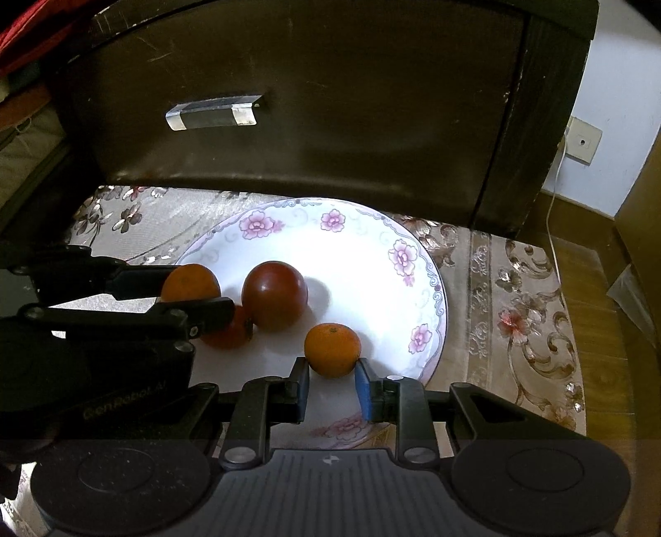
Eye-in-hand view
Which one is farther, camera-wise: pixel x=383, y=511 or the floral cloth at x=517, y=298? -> the floral cloth at x=517, y=298
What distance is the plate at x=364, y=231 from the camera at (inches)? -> approx. 8.5 in
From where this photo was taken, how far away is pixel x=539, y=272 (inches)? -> approx. 8.5 in
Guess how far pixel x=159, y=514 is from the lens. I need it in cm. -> approx. 3.3 cm
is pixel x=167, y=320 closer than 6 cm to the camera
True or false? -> false
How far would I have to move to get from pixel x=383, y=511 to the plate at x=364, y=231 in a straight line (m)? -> approx. 0.193 m
